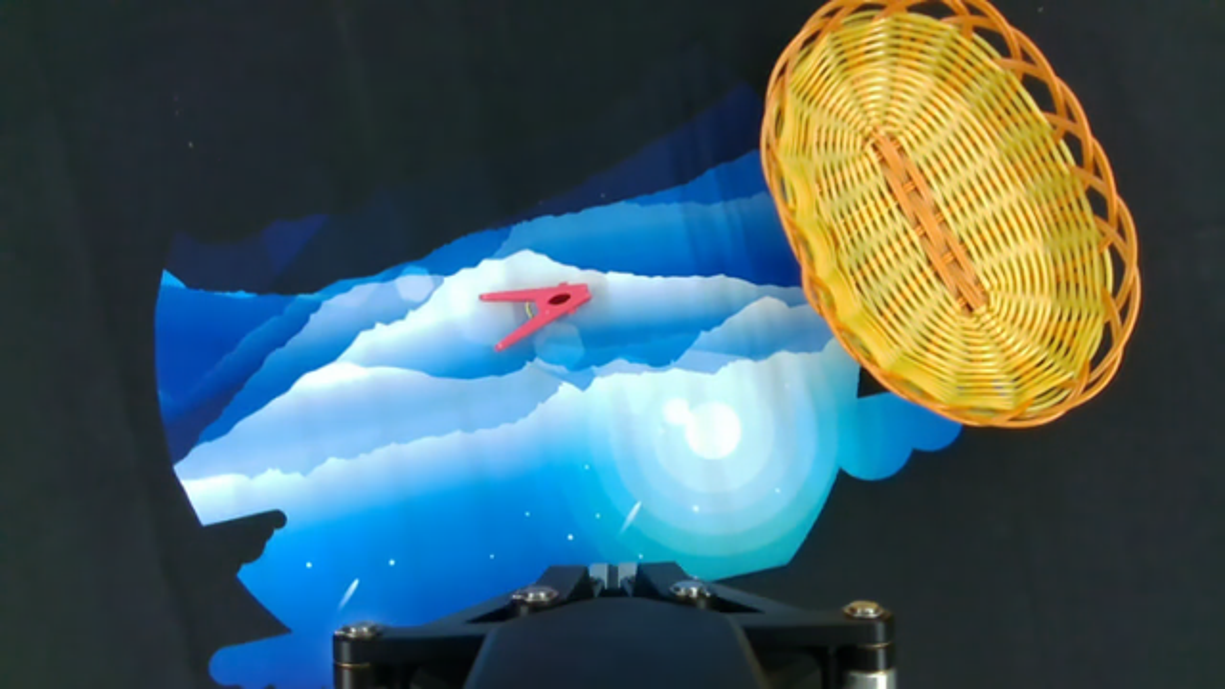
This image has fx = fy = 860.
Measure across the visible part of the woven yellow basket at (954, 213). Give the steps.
Physical size ≈ 14.4 cm
Edge pixels: (802, 269), (1097, 145)
Apparent size = √((1097 - 802)² + (269 - 145)²) = 320 px
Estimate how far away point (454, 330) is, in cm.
45.0
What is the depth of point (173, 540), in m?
0.454
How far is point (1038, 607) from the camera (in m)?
0.439
